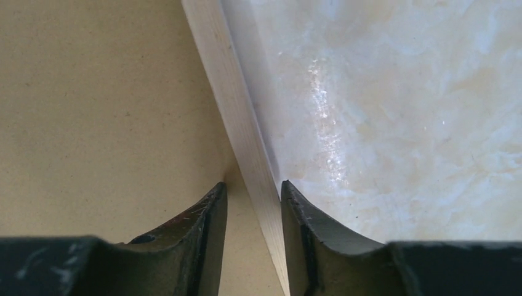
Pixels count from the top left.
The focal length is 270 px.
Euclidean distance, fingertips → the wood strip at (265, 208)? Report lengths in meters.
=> Around 0.021 meters
